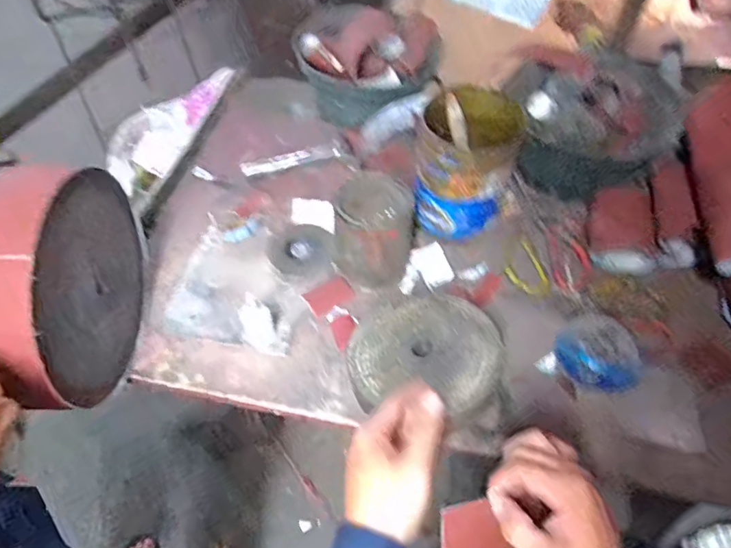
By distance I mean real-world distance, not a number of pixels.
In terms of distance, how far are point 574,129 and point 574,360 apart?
0.990 ft

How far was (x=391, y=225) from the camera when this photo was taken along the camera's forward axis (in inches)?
25.19

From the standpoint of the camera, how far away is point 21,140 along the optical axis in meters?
2.265

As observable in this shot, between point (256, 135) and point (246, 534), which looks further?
point (246, 534)

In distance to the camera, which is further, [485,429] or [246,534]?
[246,534]

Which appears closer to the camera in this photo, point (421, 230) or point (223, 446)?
point (421, 230)

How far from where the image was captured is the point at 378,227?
0.632 meters

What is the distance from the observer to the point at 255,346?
64.8cm

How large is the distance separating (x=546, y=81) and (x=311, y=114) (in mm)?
381

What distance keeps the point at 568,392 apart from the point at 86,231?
0.551 meters

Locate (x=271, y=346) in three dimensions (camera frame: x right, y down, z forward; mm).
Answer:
(-111, 87, 647)

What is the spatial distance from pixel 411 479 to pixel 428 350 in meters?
0.217

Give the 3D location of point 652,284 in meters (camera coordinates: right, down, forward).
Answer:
(0.379, 0.014, 0.716)

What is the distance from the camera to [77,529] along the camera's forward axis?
4.741 feet

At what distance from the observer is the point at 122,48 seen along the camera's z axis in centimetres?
190.5

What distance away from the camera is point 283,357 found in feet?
2.140

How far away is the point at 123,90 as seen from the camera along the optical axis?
6.498 feet

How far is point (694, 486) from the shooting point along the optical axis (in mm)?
577

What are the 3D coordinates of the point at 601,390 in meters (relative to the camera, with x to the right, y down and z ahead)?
(0.274, 0.135, 0.628)

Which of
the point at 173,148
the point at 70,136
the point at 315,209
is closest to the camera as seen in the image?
the point at 315,209

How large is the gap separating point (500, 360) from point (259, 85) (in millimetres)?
810

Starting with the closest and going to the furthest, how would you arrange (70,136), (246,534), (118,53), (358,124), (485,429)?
(485,429) < (358,124) < (246,534) < (118,53) < (70,136)

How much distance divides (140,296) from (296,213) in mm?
231
